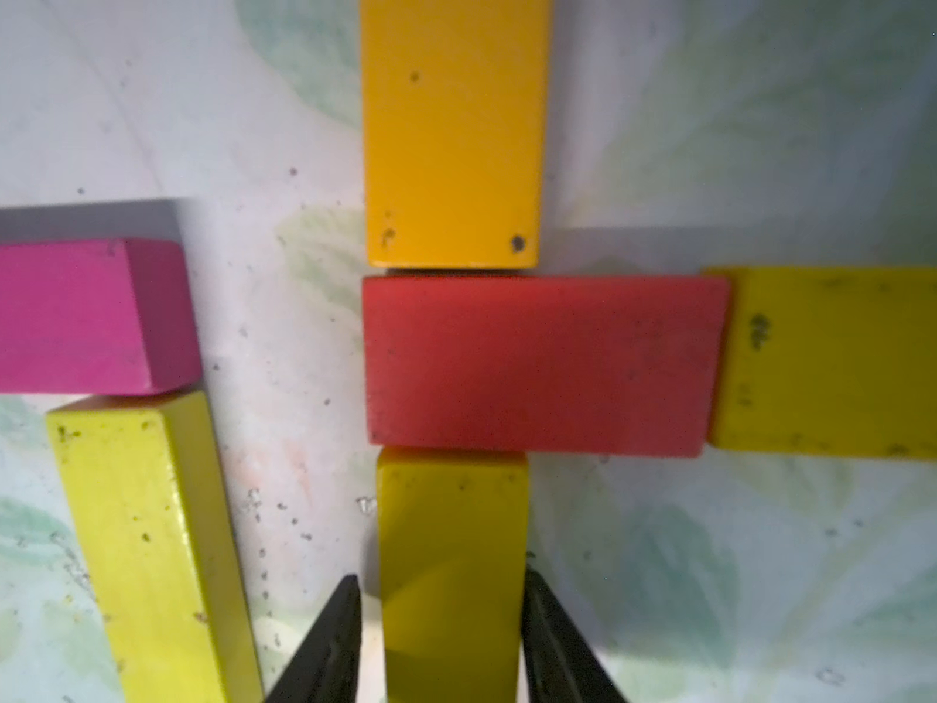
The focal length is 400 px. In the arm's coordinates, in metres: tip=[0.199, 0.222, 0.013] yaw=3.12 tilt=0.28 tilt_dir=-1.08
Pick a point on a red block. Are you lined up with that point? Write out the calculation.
Red block: at (508, 362)
Where the gripper would land: (444, 586)
Offset right in the picture ≈ 0.012 m
Offset up in the picture ≈ 0.055 m
Picture right, in the arm's axes = (cos(yaw), sin(yaw)) = (cos(3.12), sin(3.12)) = (-1.000, 0.022)
Picture up, in the arm's axes = (-sin(yaw), cos(yaw)) = (-0.022, -1.000)
Move = offset right × picture right + offset up × picture up = 0.012 × (-1.000, 0.022) + 0.055 × (-0.022, -1.000) = (-0.013, -0.055) m
Target = tip + move = (0.199, 0.222) + (-0.013, -0.055) = (0.186, 0.167) m
Distance to move = √((-0.013)² + (-0.055)²) = 0.057 m
Lined up (within 0.02 m)? 0.057 ≥ 0.02, so no
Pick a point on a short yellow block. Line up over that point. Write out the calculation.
Short yellow block: at (452, 499)
Where the gripper would land: (444, 586)
Offset right in the picture ≈ 0.002 m
Offset up in the picture ≈ 0.030 m
Picture right, in the arm's axes = (cos(yaw), sin(yaw)) = (cos(3.12), sin(3.12)) = (-1.000, 0.022)
Picture up, in the arm's axes = (-sin(yaw), cos(yaw)) = (-0.022, -1.000)
Move = offset right × picture right + offset up × picture up = 0.002 × (-1.000, 0.022) + 0.030 × (-0.022, -1.000) = (-0.003, -0.030) m
Target = tip + move = (0.199, 0.222) + (-0.003, -0.030) = (0.196, 0.192) m
Distance to move = √((-0.003)² + (-0.030)²) = 0.030 m
Lined up to begin with (within 0.02 m)? 0.030 ≥ 0.02, so no
